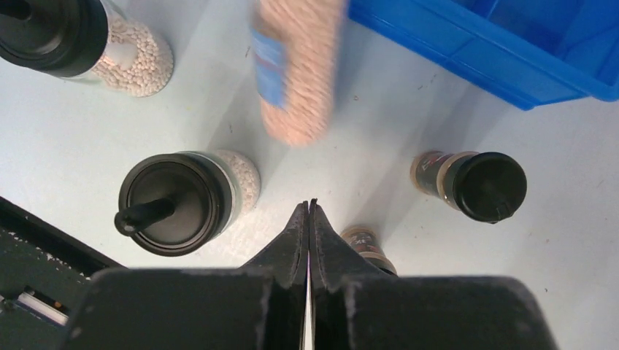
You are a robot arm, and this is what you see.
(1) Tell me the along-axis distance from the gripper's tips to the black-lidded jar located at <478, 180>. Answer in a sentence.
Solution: To be level with the black-lidded jar located at <478, 180>, the gripper must still advance 2.8 centimetres.
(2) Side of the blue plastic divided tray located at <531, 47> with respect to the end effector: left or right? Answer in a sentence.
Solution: Horizontally, the blue plastic divided tray located at <531, 47> is offset from the gripper to the right.
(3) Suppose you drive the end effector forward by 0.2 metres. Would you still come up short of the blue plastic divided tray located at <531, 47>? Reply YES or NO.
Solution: NO
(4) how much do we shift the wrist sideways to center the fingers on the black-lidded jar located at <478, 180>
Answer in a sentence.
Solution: The side-to-side move that centers the gripper on the black-lidded jar located at <478, 180> is 9.5 centimetres right.
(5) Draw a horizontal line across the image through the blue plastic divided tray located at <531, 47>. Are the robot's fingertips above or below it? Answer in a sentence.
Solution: The robot's fingertips appear below the blue plastic divided tray located at <531, 47> in the image.
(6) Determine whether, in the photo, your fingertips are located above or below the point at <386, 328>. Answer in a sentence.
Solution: In the photo, the fingertips are above the point at <386, 328>.
